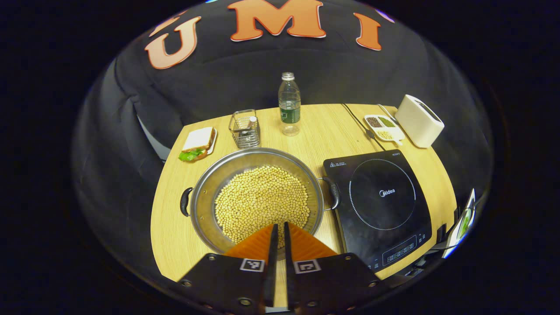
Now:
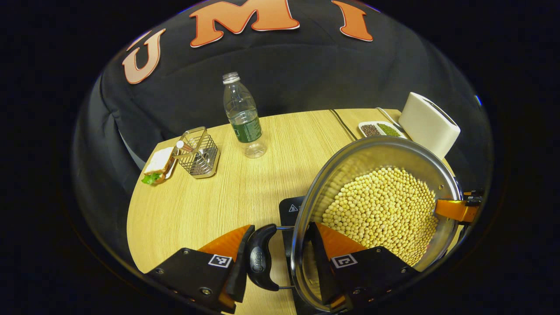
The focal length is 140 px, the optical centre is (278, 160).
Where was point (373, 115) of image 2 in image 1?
[375, 110]
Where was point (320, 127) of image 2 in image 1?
[336, 116]
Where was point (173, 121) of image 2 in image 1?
[200, 107]
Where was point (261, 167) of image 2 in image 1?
[296, 142]
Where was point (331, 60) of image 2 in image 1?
[345, 64]
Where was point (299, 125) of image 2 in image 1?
[320, 114]
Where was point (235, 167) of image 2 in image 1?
[275, 143]
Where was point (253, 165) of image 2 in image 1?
[291, 141]
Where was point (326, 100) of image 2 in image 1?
[339, 96]
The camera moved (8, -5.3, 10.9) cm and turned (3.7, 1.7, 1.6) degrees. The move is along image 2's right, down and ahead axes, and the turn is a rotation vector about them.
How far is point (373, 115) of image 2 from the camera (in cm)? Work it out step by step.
Match in image 1: (375, 110)
Lens distortion: too large to triangulate
Estimated depth ≈ 44.0 cm
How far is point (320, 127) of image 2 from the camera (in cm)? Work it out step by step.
Match in image 1: (336, 116)
Lens distortion: too large to triangulate
Estimated depth ≈ 40.1 cm
